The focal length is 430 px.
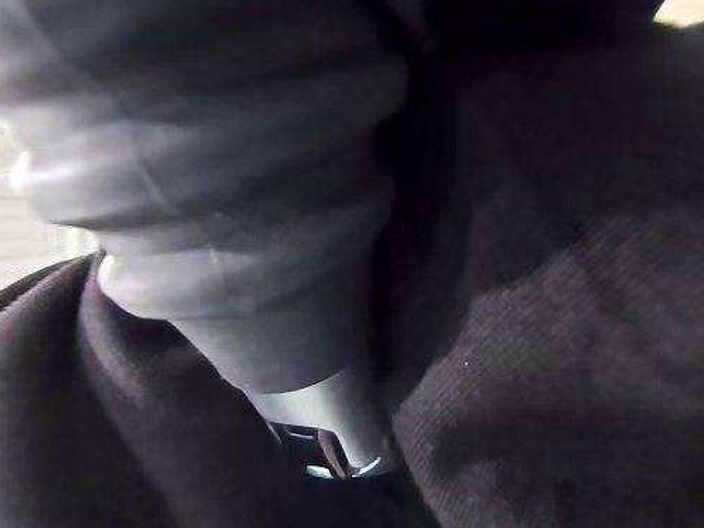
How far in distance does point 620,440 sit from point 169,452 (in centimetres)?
7.6

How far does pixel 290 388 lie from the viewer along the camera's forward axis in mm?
66

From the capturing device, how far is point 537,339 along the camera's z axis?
6.2 cm

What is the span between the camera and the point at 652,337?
2.28 inches

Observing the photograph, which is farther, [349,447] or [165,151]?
[349,447]

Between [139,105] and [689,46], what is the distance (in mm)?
80

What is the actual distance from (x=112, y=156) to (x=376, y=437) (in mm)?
61

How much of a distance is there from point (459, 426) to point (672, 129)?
56mm

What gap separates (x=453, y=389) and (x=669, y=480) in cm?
3.4

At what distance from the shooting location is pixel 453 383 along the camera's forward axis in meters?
0.064

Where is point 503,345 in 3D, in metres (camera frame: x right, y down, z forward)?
(0.023, 0.012, 0.062)

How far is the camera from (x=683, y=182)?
0.061m

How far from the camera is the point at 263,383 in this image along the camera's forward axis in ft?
0.215

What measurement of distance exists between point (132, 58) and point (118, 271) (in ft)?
0.090

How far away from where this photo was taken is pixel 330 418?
7.2cm

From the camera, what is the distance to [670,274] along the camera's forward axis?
2.28 inches

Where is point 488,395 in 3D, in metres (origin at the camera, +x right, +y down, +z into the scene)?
(0.021, 0.020, 0.063)

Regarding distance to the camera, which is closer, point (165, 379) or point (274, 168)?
point (274, 168)

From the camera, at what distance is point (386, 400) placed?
74 millimetres

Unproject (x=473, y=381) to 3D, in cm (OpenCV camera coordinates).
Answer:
(1.8, 1.8, 6.3)

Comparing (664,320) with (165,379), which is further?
(165,379)
